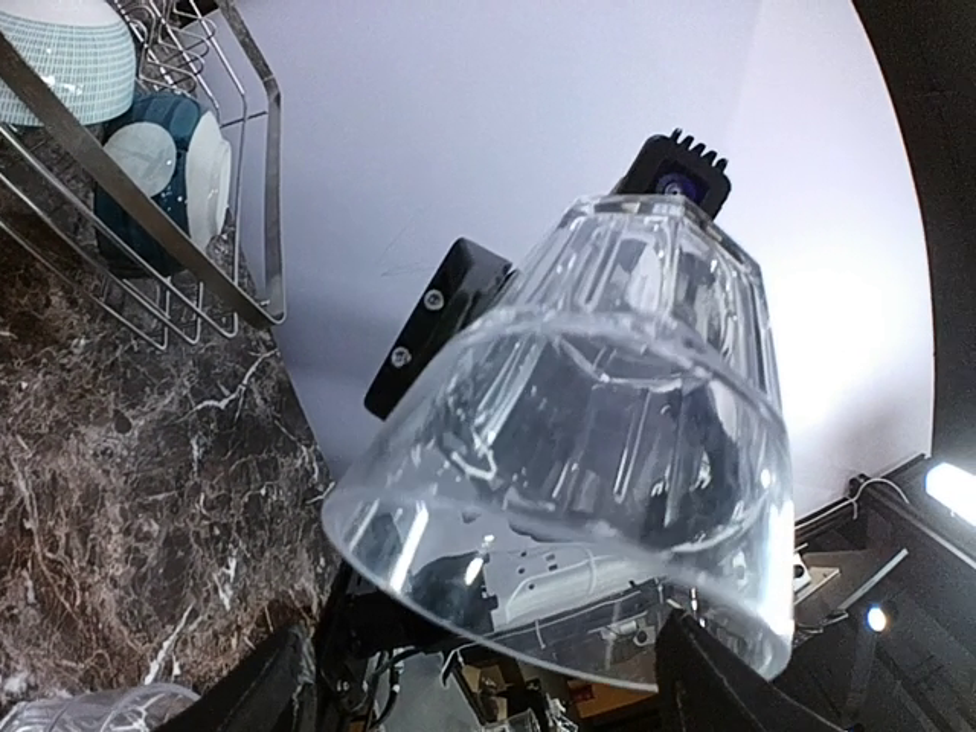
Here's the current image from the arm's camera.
<question>For the fingers to point straight at the dish rack at pixel (224, 285), how much horizontal and vertical travel is needed? Roughly is fine.</question>
<answer>14cm to the left; 2cm up</answer>
<question>The gripper needs to line up with the white dash-patterned bowl at pixel (77, 41); what side-to-side move does that take? Roughly is fine.</question>
<answer>17cm to the left</answer>
<question>Robot, how far up or down in your own frame do you need to shift to line up with the white dash-patterned bowl at pixel (77, 41)? Roughly is fine.</question>
<answer>15cm up</answer>
<question>How far in the gripper's pointing direction does the white dash-patterned bowl at pixel (77, 41) lie beyond the fingertips? Roughly is fine.</question>
<answer>13cm</answer>
